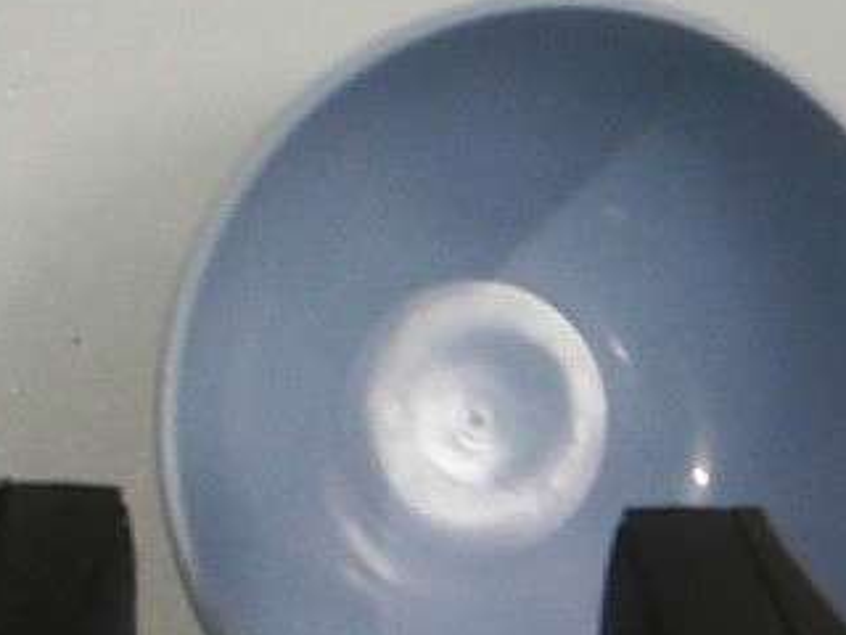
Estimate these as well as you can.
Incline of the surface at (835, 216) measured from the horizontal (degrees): 61 deg
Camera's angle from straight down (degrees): 10 deg
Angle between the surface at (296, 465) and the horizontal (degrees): 48 deg
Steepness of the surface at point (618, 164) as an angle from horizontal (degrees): 58 deg
